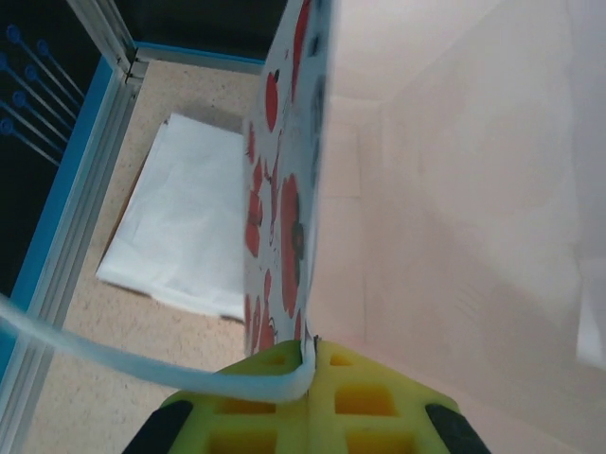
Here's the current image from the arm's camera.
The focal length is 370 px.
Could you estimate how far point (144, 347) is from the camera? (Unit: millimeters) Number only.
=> 430
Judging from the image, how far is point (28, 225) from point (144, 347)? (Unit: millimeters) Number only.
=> 217
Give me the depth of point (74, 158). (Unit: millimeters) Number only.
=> 506
